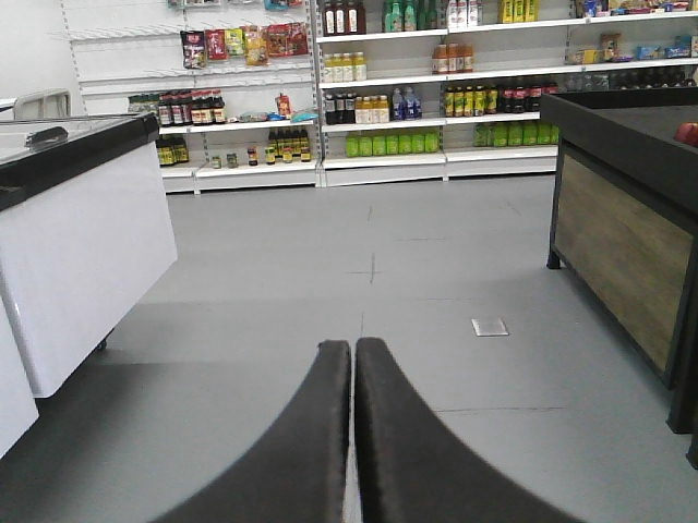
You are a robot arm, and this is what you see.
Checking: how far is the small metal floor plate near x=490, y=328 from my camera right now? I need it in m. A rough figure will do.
2.0 m
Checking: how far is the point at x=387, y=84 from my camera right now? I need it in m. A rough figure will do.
4.0 m
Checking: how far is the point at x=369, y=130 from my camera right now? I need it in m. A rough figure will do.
4.0 m
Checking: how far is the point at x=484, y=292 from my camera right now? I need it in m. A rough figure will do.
2.2 m
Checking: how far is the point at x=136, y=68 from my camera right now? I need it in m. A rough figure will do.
4.1 m
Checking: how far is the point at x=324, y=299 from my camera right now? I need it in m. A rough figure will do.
2.3 m
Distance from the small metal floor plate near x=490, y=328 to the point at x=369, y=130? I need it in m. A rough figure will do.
2.4 m
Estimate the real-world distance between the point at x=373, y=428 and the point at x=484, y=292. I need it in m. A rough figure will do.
2.2 m
